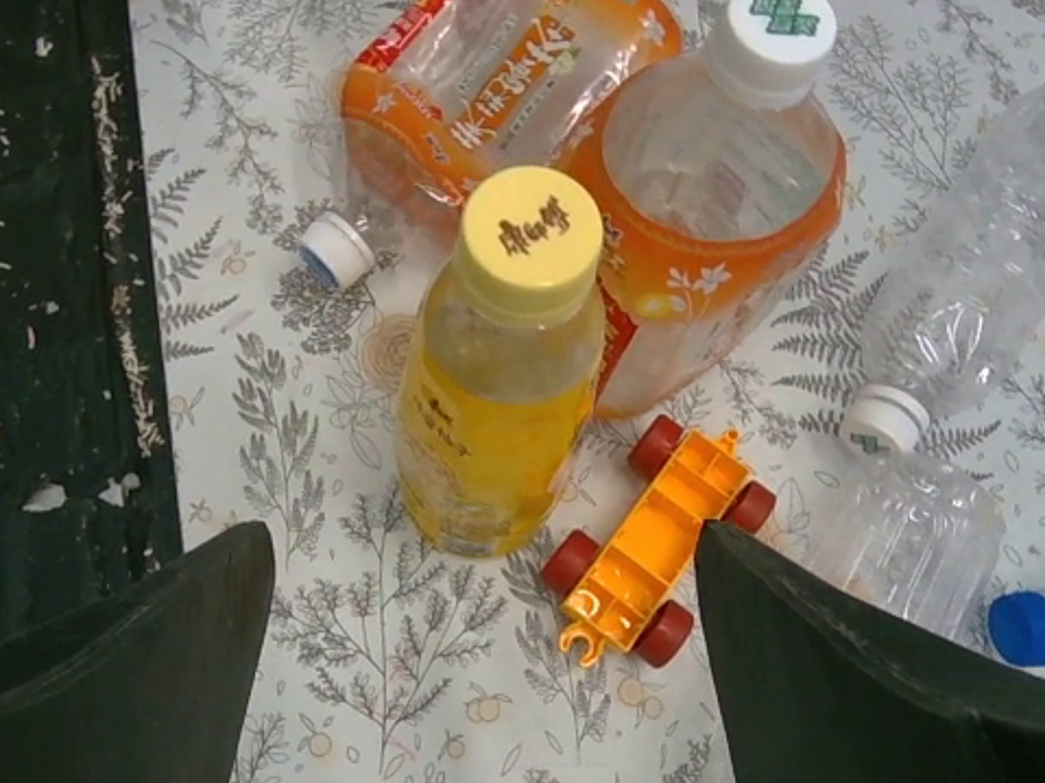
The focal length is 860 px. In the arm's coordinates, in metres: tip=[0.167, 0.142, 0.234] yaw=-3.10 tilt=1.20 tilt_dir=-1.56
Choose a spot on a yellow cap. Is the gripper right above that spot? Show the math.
Yellow cap: at (526, 254)
Where the gripper would land: (446, 650)
Offset right in the picture ≈ 0.008 m
Offset up in the picture ≈ 0.059 m
Picture right, in the arm's axes = (cos(yaw), sin(yaw)) = (cos(-3.10), sin(-3.10)) = (-0.999, -0.042)
Picture up, in the arm's axes = (-sin(yaw), cos(yaw)) = (0.042, -0.999)
Move = offset right × picture right + offset up × picture up = 0.008 × (-0.999, -0.042) + 0.059 × (0.042, -0.999) = (-0.006, -0.059) m
Goal = tip + move = (0.167, 0.142) + (-0.006, -0.059) = (0.161, 0.083) m
Length of the move = √((-0.006)² + (-0.059)²) = 0.059 m
Lined up (within 0.02 m)? 0.059 ≥ 0.02, so no
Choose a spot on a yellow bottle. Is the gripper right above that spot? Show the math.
Yellow bottle: at (498, 389)
Where the gripper would land: (446, 650)
Offset right in the picture ≈ 0.006 m
Offset up in the picture ≈ 0.046 m
Picture right, in the arm's axes = (cos(yaw), sin(yaw)) = (cos(-3.10), sin(-3.10)) = (-0.999, -0.042)
Picture up, in the arm's axes = (-sin(yaw), cos(yaw)) = (0.042, -0.999)
Move = offset right × picture right + offset up × picture up = 0.006 × (-0.999, -0.042) + 0.046 × (0.042, -0.999) = (-0.004, -0.046) m
Goal = tip + move = (0.167, 0.142) + (-0.004, -0.046) = (0.163, 0.096) m
Length of the move = √((-0.004)² + (-0.046)²) = 0.046 m
Lined up (within 0.02 m)? 0.046 ≥ 0.02, so no
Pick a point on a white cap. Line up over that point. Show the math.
White cap: at (769, 46)
Where the gripper would land: (446, 650)
Offset right in the picture ≈ 0.071 m
Offset up in the picture ≈ 0.130 m
Picture right, in the arm's axes = (cos(yaw), sin(yaw)) = (cos(-3.10), sin(-3.10)) = (-0.999, -0.042)
Picture up, in the arm's axes = (-sin(yaw), cos(yaw)) = (0.042, -0.999)
Move = offset right × picture right + offset up × picture up = 0.071 × (-0.999, -0.042) + 0.130 × (0.042, -0.999) = (-0.065, -0.133) m
Goal = tip + move = (0.167, 0.142) + (-0.065, -0.133) = (0.102, 0.009) m
Length of the move = √((-0.065)² + (-0.133)²) = 0.148 m
Lined up before moving (within 0.02 m)? 0.148 ≥ 0.02, so no
